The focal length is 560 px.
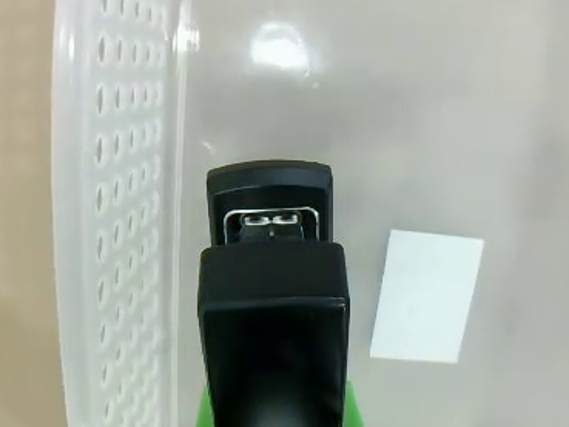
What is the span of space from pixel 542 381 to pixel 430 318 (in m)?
0.061

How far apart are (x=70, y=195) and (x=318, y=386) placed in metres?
0.068

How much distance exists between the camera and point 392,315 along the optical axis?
0.664ft

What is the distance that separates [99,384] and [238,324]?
0.219 ft

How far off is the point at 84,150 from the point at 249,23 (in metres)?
0.082

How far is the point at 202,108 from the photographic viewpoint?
0.185 metres

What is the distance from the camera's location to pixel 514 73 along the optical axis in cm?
18.1

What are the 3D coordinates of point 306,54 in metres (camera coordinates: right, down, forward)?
(0.007, -0.053, 0.180)

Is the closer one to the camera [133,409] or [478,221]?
[133,409]

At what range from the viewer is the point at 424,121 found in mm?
186

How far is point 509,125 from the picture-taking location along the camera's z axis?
185 millimetres

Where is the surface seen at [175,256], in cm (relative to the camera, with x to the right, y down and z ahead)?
(-3.9, 1.5, 19.8)

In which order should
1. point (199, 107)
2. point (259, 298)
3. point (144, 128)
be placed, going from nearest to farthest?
point (259, 298) < point (144, 128) < point (199, 107)

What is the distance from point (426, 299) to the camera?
20.1 cm

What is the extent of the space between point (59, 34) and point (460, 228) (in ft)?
0.481

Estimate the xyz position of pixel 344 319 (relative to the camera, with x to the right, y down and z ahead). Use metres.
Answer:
(0.010, 0.018, 0.092)

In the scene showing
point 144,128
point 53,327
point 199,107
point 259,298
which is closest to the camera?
point 259,298

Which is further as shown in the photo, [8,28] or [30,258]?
[30,258]

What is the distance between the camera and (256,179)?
0.131 meters

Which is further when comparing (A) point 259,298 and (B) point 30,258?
(B) point 30,258

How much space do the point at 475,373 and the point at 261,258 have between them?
0.489ft

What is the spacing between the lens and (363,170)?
19.0 centimetres

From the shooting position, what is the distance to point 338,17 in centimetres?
17.7
